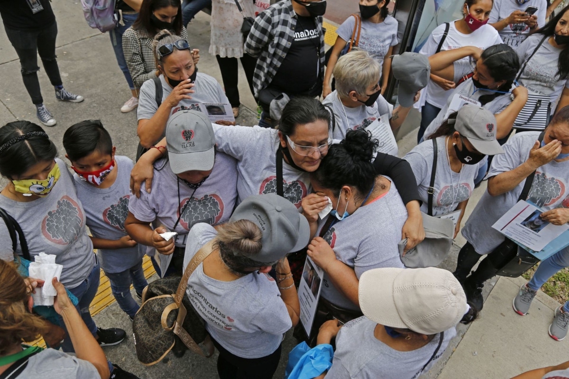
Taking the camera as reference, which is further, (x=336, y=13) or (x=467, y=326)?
(x=336, y=13)

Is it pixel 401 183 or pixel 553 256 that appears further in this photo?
pixel 553 256

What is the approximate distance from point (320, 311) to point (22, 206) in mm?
1834

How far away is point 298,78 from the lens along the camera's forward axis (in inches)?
152

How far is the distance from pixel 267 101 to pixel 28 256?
2542mm

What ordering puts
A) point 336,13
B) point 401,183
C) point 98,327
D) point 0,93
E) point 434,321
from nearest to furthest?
1. point 434,321
2. point 401,183
3. point 98,327
4. point 0,93
5. point 336,13

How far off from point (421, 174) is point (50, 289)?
2.28 meters

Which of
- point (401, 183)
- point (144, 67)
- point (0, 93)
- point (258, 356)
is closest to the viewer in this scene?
point (258, 356)

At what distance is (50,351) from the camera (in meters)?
1.48

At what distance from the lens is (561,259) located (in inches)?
124

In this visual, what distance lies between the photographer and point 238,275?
1.66 metres

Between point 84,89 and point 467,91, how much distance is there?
5110 mm

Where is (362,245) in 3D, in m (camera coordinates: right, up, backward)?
(0.43, -0.31, -2.05)

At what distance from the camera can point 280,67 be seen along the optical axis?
3.79 meters

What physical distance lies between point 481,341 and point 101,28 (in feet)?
17.2

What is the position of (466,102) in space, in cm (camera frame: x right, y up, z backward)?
(161, 77, -334)

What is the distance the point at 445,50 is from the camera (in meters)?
3.94

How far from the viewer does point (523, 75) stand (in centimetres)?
382

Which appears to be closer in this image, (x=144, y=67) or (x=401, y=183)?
(x=401, y=183)

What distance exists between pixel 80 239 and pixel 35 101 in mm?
3362

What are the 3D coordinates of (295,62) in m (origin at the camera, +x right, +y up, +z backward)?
(0.11, 1.27, -3.76)

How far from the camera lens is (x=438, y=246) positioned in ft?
7.63

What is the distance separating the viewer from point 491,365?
3168 millimetres
